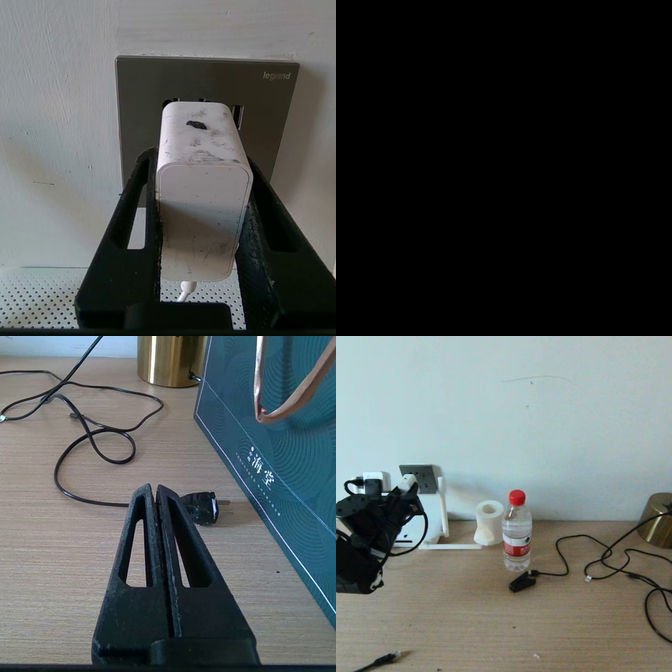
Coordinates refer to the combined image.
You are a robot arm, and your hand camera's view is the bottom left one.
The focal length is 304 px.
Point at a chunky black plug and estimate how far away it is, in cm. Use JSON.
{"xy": [203, 507], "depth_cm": 28.0}
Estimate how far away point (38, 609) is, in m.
0.233
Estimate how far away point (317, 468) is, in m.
0.210
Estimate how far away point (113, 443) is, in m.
0.372
